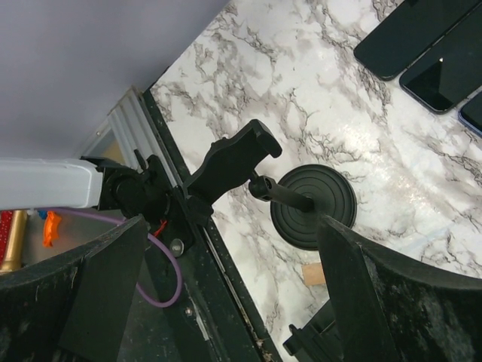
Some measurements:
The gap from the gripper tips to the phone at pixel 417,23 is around 37.6 centimeters.
